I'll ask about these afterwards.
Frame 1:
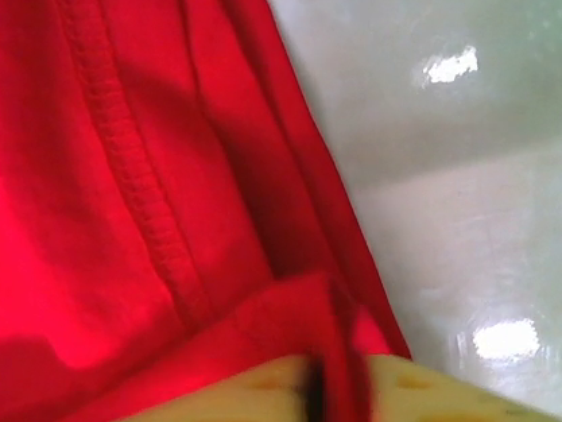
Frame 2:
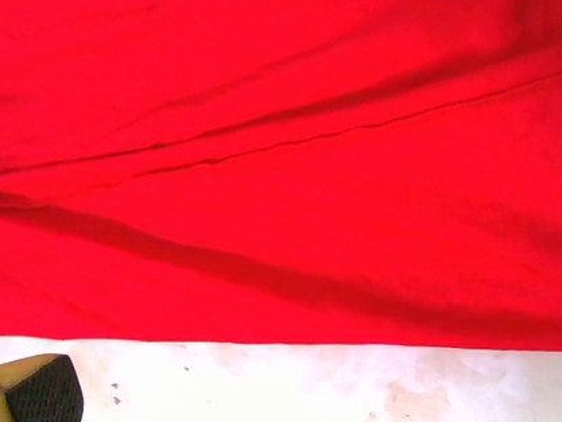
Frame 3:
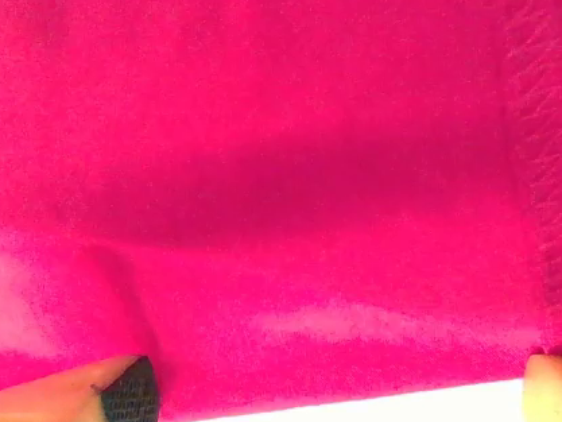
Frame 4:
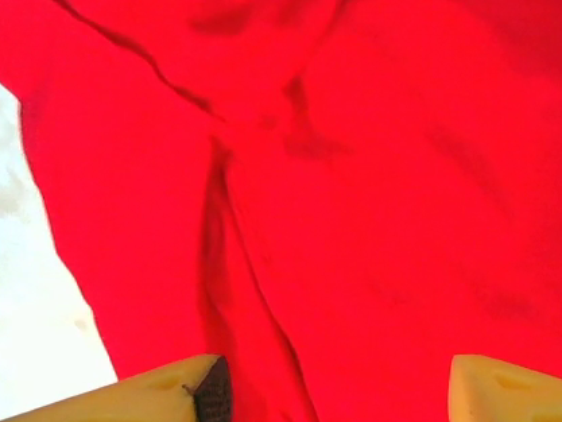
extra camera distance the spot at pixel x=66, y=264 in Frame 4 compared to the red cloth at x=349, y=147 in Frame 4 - 8.1 cm
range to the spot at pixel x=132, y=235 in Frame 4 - 23.5 cm
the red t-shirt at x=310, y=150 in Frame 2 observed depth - 25.3 cm
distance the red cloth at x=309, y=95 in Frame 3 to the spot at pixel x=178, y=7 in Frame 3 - 2.3 cm
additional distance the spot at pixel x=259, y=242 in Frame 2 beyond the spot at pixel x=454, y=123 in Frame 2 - 4.2 cm
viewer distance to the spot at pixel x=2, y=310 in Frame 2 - 34.0 cm
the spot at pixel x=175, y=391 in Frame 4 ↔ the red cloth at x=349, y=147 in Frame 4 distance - 11.6 cm
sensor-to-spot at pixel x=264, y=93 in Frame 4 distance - 18.8 cm
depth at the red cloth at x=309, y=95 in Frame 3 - 8.1 cm
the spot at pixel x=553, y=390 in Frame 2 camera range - 22.0 cm
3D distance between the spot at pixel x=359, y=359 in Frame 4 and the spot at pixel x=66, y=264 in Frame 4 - 14.6 cm
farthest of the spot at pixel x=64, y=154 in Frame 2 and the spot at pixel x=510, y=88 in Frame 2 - the spot at pixel x=64, y=154 in Frame 2
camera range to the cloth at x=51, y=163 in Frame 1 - 11.2 cm
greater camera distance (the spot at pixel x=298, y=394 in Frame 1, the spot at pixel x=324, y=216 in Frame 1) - the spot at pixel x=324, y=216 in Frame 1
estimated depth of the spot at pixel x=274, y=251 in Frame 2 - 26.4 cm
